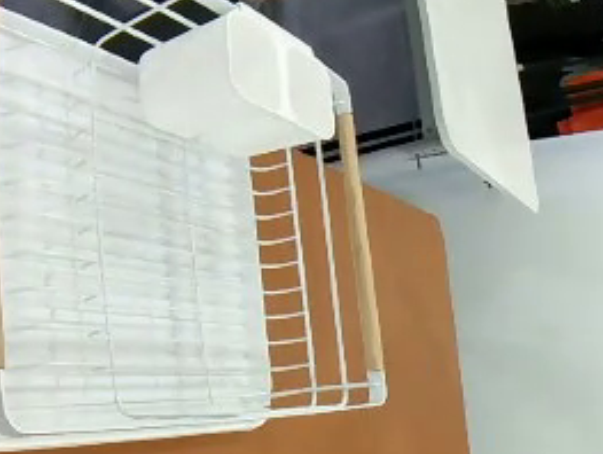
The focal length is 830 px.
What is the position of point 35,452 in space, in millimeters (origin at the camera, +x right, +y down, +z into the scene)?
(-179, 145, 520)

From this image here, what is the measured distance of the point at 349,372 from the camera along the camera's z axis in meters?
0.941

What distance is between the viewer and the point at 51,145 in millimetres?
606

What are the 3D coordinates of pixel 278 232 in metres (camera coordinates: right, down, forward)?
(-0.024, 0.005, 0.859)

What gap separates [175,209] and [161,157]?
0.048 m

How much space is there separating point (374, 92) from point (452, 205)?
117.0cm

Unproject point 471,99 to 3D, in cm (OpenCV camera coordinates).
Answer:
(30.8, -23.9, 150.4)

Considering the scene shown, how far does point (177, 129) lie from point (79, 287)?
163mm

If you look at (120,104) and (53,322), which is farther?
(120,104)

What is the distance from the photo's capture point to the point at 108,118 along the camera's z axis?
67.1cm

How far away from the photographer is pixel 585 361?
1858 mm

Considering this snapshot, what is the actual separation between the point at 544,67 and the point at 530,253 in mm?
1387

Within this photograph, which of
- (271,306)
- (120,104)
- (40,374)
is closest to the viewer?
(40,374)

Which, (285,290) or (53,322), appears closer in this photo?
(53,322)

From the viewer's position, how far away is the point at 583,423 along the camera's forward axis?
1832 millimetres

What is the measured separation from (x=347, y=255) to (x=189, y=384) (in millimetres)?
355

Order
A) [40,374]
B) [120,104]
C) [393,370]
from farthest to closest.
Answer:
[393,370] > [120,104] > [40,374]

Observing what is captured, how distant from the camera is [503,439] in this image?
1.912 meters

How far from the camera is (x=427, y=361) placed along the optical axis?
3.792 feet

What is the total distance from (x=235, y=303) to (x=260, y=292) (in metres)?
0.046

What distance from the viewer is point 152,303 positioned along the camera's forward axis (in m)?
0.665

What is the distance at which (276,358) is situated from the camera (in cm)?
80.5
